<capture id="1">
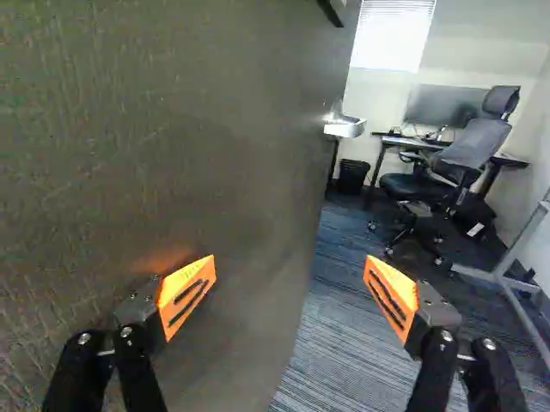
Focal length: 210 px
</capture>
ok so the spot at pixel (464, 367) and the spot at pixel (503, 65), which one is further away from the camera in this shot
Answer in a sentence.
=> Comparing the spot at pixel (503, 65) and the spot at pixel (464, 367), the more distant object is the spot at pixel (503, 65).
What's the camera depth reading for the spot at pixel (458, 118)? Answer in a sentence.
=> The spot at pixel (458, 118) appears at a camera distance of 2.01 metres.
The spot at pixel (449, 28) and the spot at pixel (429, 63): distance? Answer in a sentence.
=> distance from the spot at pixel (449, 28) to the spot at pixel (429, 63) is roughly 0.30 metres
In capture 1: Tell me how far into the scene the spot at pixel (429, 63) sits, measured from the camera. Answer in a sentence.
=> From the look of it, the spot at pixel (429, 63) is 2.01 metres from the camera.
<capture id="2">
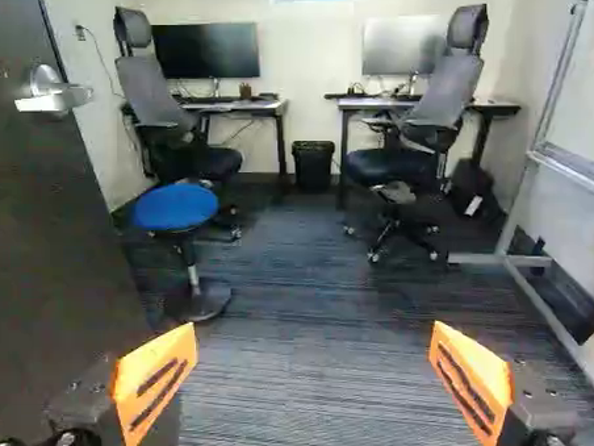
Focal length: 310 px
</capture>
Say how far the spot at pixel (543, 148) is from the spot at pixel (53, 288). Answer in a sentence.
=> Measured in 3D, the distance from the spot at pixel (543, 148) to the spot at pixel (53, 288) is 1.77 metres.
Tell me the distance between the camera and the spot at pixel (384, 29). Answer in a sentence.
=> From the lens, the spot at pixel (384, 29) is about 2.38 metres away.
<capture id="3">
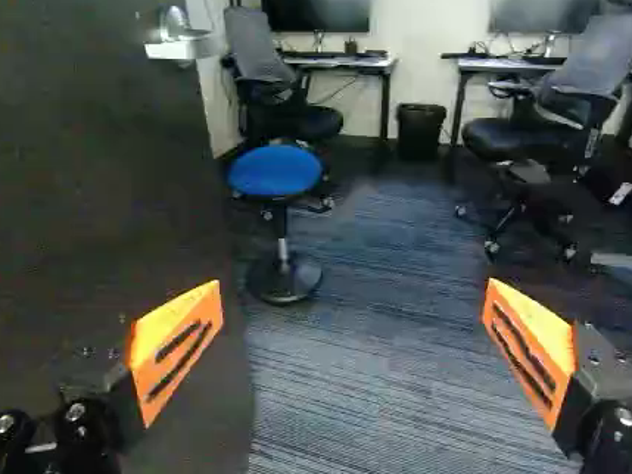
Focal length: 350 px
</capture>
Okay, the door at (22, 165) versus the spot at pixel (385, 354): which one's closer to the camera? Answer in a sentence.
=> Measured from the camera, the closer of the door at (22, 165) and the spot at pixel (385, 354) is the door at (22, 165).
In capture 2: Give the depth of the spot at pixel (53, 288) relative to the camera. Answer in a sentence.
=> From the lens, the spot at pixel (53, 288) is about 0.46 metres away.
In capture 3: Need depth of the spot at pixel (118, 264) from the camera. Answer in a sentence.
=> Seen from the camera, the spot at pixel (118, 264) lies at a depth of 0.36 metres.
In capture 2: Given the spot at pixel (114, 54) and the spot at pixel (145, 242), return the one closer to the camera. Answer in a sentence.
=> In the depth comparison of the spot at pixel (114, 54) and the spot at pixel (145, 242), the closer one is the spot at pixel (145, 242).
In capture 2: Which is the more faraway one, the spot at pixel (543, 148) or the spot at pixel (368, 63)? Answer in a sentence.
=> Comparing how far the spot at pixel (543, 148) and the spot at pixel (368, 63) are from the camera, the farther is the spot at pixel (368, 63).
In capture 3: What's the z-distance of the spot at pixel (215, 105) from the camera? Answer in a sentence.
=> The image puts the spot at pixel (215, 105) at a depth of 2.51 metres.
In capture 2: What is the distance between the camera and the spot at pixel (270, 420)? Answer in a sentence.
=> The spot at pixel (270, 420) appears at a camera distance of 0.99 metres.
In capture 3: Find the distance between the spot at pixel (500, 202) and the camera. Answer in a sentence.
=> The estimated depth of the spot at pixel (500, 202) from the camera is 2.04 metres.
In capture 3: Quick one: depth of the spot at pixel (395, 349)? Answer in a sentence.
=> The camera sees the spot at pixel (395, 349) at a depth of 1.23 metres.
